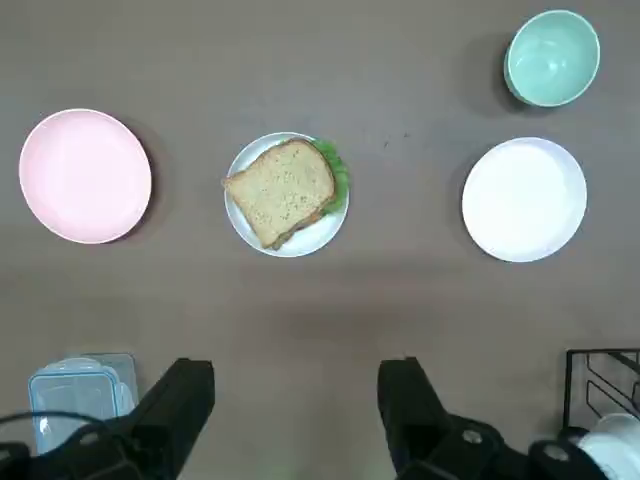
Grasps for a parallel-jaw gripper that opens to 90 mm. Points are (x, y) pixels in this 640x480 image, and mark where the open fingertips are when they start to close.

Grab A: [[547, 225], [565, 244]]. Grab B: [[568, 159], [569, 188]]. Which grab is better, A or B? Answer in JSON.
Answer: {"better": "A", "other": "too_narrow"}

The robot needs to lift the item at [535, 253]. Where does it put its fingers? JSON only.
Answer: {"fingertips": [[542, 217], [572, 249]]}

